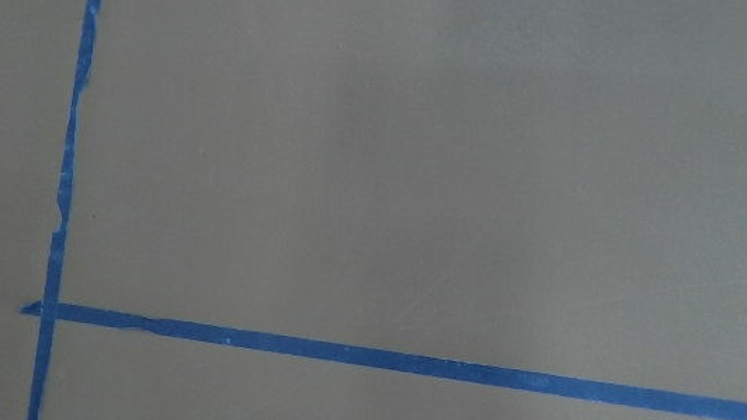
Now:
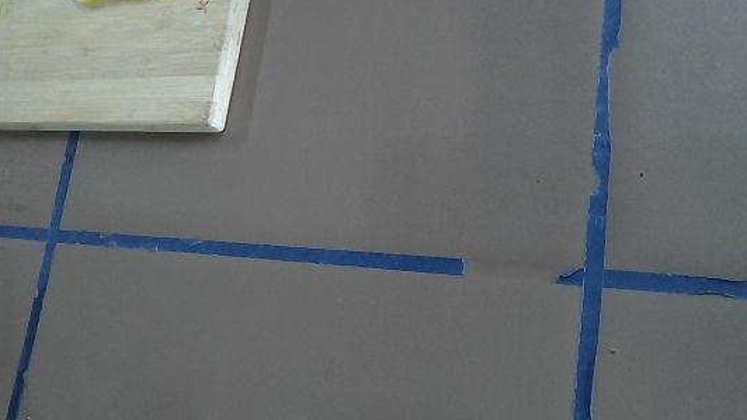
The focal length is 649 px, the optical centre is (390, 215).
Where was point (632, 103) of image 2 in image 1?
[93, 145]
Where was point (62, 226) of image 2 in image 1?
out of view
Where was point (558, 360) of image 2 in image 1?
[16, 382]
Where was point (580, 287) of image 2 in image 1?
[38, 317]
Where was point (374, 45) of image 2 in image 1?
out of view
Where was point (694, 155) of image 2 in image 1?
[136, 201]
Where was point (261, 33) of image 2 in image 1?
out of view
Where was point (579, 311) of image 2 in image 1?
[35, 339]
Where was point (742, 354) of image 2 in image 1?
[153, 383]
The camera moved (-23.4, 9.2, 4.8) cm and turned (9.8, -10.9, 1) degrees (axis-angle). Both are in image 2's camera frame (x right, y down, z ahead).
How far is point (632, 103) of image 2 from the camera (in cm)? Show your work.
In image 1: (93, 145)
Lens distortion: small
Corrected for the turn = (93, 145) rotated by (-9.8, 10.9, -1) degrees = (233, 261)
Disparity in x = 233 - 632 = -399 px
Pixels from centre = 233 - 390 = -157 px
Depth = (focal length * move right - pixels from centre * move ahead) / disparity = (649 * (-23.4) - (-157) * 4.8) / (-399) = (-15186.6 - (-753.6)) / (-399) = -14433 / (-399) = 36.2 cm
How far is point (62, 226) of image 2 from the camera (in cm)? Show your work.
In image 1: out of view, so can't triangulate
Depth: about 49.6 cm
